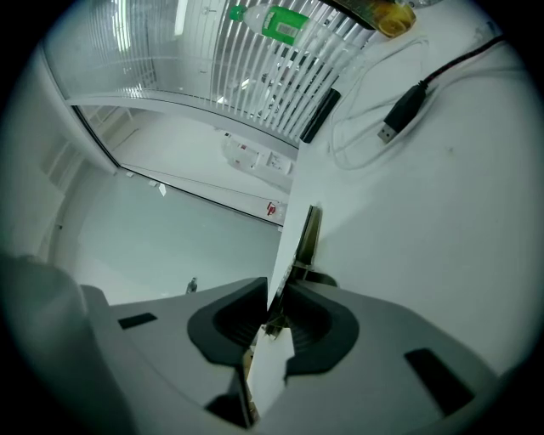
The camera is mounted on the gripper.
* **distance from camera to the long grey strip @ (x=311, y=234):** 13cm
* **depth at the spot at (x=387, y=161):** 8cm
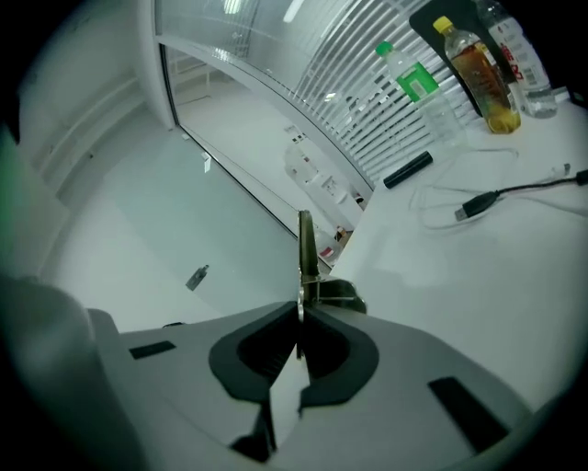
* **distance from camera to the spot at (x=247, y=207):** 119cm
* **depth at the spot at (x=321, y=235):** 155cm
